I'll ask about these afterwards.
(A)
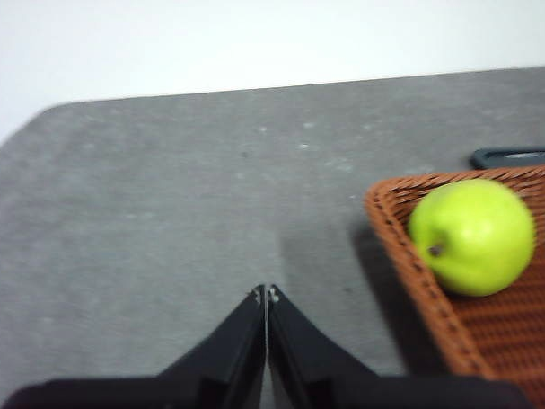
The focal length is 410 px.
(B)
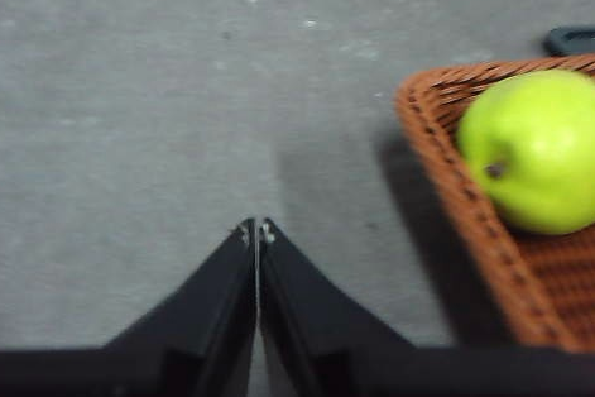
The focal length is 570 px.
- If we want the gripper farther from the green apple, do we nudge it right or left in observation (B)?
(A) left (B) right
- (A)
